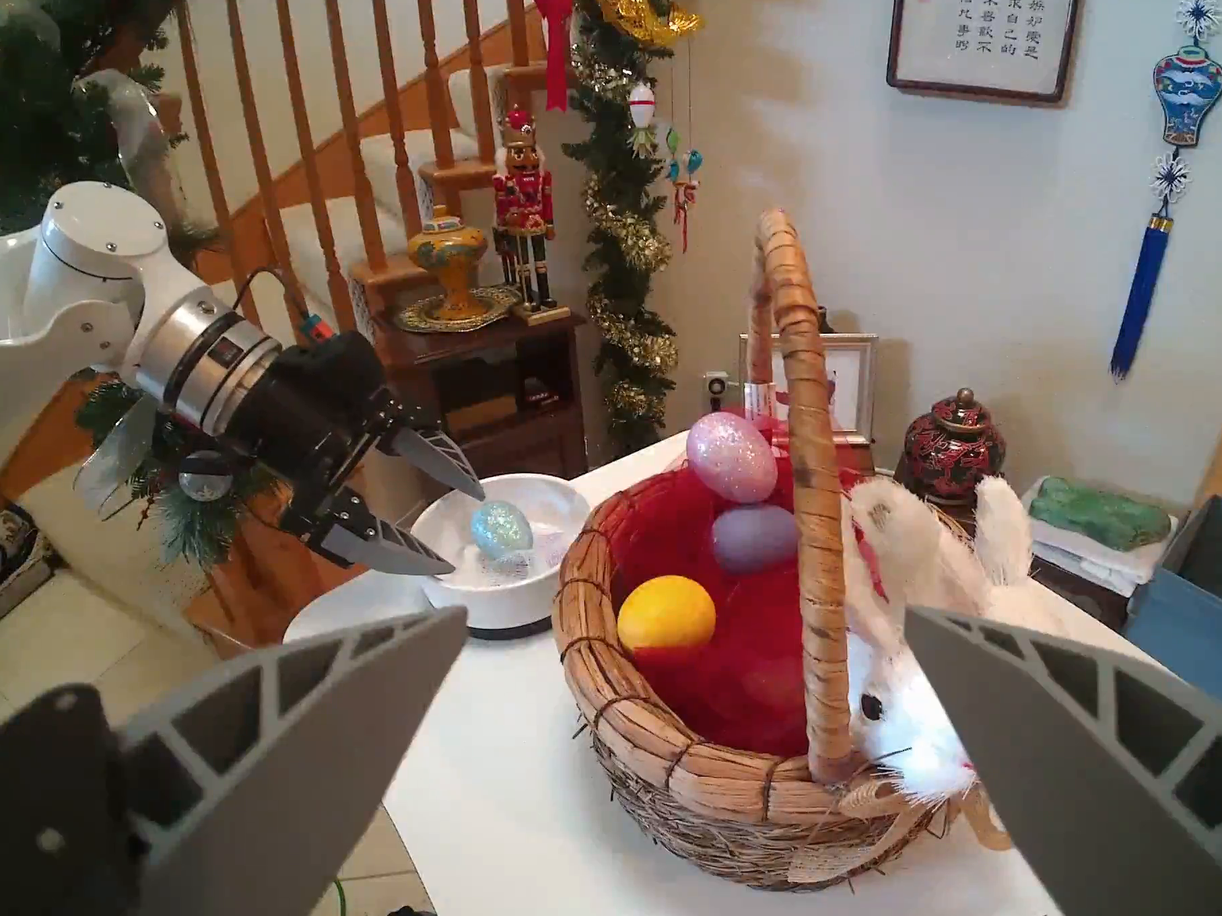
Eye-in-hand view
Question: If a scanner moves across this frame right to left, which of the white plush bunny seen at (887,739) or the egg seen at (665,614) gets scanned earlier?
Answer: the white plush bunny

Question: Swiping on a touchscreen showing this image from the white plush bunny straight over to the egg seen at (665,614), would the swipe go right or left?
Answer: left

